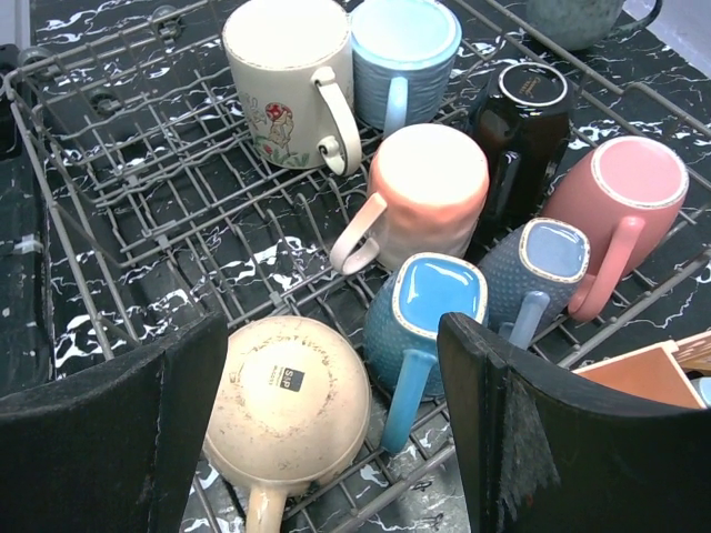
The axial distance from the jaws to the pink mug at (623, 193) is 12.1 cm.
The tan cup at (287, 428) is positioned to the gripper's left.
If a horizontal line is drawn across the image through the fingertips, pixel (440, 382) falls below it.
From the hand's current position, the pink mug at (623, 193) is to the right.
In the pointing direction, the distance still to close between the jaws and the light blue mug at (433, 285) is 6.2 cm.
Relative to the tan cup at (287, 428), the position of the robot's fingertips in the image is higher.
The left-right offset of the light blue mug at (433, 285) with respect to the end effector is 5.1 cm right.
